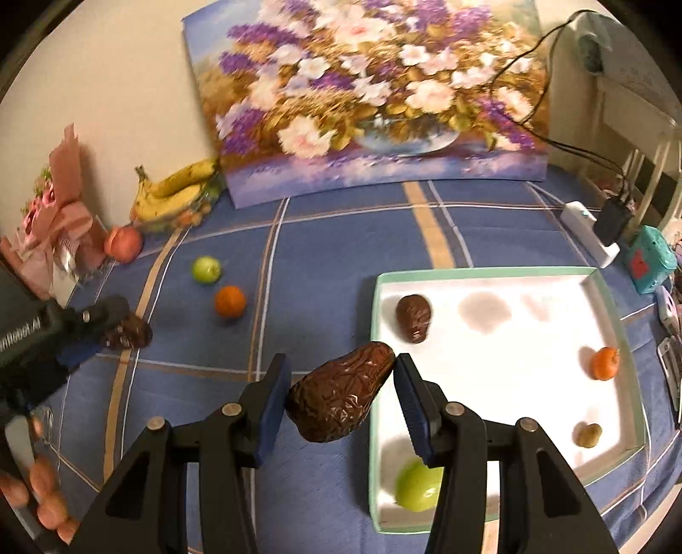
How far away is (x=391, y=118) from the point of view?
0.319 metres

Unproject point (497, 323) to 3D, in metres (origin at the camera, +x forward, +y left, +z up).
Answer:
(0.226, -0.158, -0.031)

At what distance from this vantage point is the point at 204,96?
0.283 m

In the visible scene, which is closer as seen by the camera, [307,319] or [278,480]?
[278,480]

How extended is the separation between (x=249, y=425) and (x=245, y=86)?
0.423 metres

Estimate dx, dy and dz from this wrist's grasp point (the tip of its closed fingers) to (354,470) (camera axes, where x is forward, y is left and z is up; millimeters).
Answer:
(48, -11, -109)

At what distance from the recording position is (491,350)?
0.699 ft

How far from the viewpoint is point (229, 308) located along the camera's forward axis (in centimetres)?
26.8

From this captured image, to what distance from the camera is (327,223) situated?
1.146 feet

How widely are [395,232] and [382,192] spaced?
98 millimetres

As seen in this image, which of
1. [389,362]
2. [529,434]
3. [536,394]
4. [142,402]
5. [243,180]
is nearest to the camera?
[529,434]

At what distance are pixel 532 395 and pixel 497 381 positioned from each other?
41 mm

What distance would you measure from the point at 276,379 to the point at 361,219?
286mm

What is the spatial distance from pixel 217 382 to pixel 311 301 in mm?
135

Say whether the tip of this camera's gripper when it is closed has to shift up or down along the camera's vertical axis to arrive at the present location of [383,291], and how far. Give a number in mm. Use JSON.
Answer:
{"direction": "up", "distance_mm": 38}

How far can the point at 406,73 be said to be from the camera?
0.874 feet

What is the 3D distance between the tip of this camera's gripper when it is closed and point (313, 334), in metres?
0.131

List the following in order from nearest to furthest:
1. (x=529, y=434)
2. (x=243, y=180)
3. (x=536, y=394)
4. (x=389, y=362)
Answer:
1. (x=529, y=434)
2. (x=389, y=362)
3. (x=536, y=394)
4. (x=243, y=180)

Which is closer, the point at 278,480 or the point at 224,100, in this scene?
the point at 278,480

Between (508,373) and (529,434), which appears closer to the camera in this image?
(529,434)

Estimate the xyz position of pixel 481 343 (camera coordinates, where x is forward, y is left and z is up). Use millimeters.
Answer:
(219, -134, -48)

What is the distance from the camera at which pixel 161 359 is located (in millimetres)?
266

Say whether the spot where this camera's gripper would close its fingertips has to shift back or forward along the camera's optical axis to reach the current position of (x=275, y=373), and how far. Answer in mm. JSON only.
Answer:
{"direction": "back", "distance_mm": 30}

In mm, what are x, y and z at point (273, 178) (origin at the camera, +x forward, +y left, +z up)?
(388, 107, 185)

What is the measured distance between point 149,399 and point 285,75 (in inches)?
18.46

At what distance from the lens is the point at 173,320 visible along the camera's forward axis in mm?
298

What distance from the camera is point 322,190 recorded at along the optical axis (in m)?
0.403
